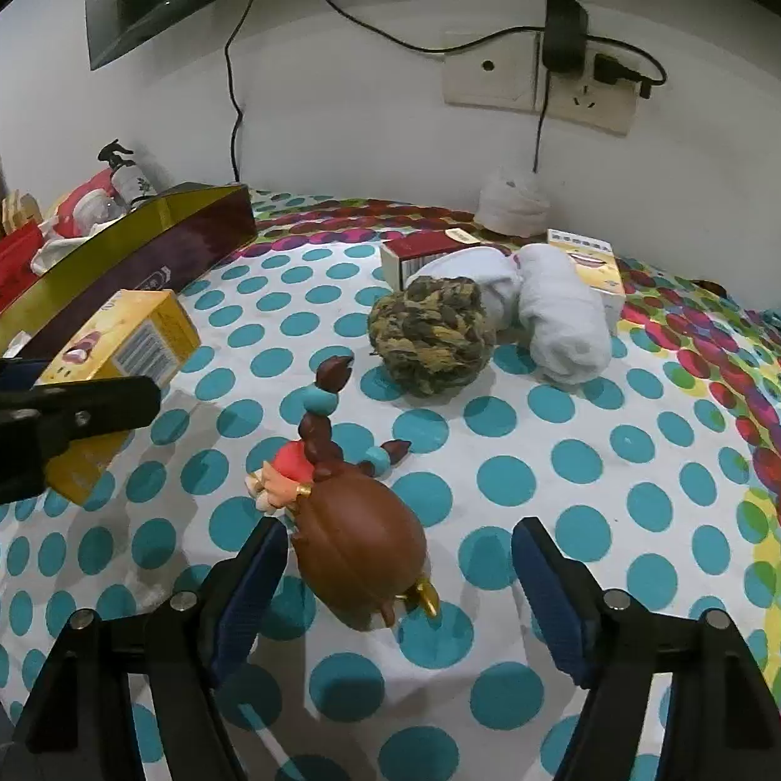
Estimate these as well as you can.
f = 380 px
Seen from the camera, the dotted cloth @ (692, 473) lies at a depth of 144 millimeters.
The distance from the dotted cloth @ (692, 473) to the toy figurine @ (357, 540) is 161 millimeters.
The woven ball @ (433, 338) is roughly 48 millimeters across.
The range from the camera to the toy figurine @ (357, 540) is 94 millimeters.
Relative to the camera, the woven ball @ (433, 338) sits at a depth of 147 millimeters.
